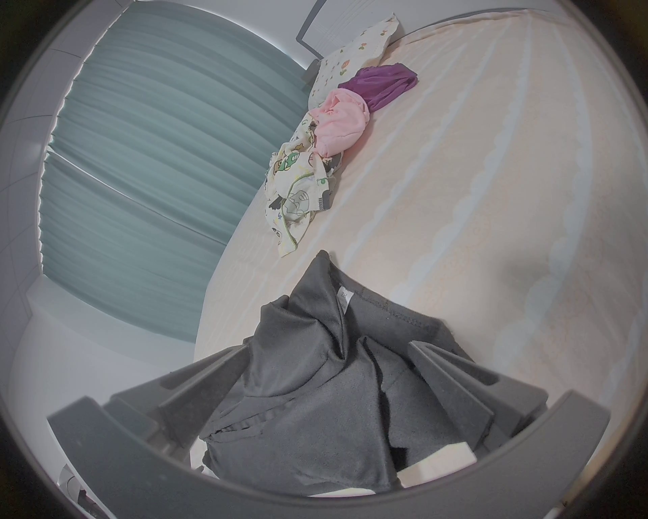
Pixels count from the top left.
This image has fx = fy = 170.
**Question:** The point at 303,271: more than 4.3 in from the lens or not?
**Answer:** Yes.

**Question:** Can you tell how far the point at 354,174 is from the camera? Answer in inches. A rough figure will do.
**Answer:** 10

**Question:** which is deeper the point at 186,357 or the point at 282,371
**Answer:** point at 186,357

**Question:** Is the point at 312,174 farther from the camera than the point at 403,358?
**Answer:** Yes.

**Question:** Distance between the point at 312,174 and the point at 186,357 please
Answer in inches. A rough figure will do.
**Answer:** 105

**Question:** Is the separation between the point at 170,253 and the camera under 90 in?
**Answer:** Yes.

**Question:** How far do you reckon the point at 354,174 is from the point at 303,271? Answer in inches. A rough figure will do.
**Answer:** 6

